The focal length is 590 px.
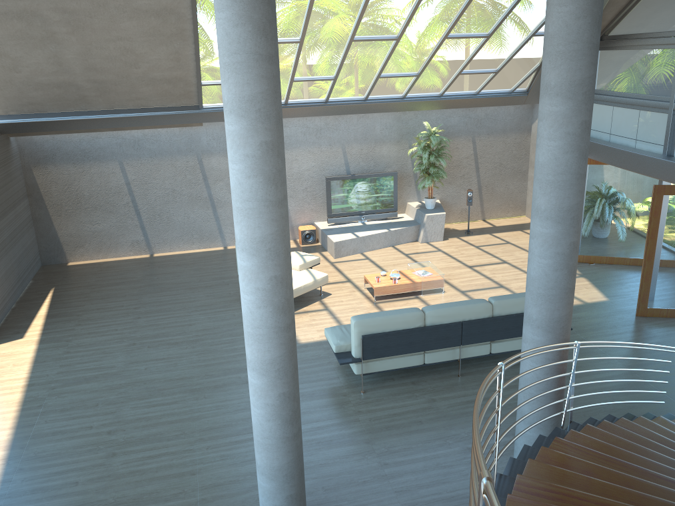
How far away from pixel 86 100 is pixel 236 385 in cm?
567

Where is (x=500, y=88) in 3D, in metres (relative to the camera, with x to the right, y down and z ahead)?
(3.21, -3.24, 11.66)

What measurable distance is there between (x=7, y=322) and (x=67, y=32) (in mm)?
4564

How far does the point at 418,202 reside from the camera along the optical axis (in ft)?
44.0

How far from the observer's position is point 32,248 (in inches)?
450

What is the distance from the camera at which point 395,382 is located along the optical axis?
7.21 m

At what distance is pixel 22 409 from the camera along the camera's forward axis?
690 cm

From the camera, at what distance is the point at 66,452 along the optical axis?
6.12m

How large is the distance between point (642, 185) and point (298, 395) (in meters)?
8.40

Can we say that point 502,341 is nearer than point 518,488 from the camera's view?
No

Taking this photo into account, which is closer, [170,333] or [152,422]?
[152,422]

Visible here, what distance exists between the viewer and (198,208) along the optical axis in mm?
12294

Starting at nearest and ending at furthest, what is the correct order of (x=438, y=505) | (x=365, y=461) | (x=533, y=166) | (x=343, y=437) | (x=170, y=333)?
(x=438, y=505) → (x=365, y=461) → (x=343, y=437) → (x=170, y=333) → (x=533, y=166)

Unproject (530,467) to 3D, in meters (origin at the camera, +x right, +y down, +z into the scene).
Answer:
(1.23, 1.37, 3.77)

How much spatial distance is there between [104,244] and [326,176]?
4.79 m

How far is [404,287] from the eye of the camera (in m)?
9.64

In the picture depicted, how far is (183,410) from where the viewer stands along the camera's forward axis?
678 cm

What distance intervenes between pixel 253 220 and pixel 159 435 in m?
3.52

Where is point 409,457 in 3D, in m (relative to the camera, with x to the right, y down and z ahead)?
(0.71, 2.03, 5.85)

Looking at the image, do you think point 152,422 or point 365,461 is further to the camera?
point 152,422

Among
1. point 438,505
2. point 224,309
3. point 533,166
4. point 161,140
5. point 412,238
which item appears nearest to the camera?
point 438,505

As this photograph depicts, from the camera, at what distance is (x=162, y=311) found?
9.48 m

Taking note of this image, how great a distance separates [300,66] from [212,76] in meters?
1.43
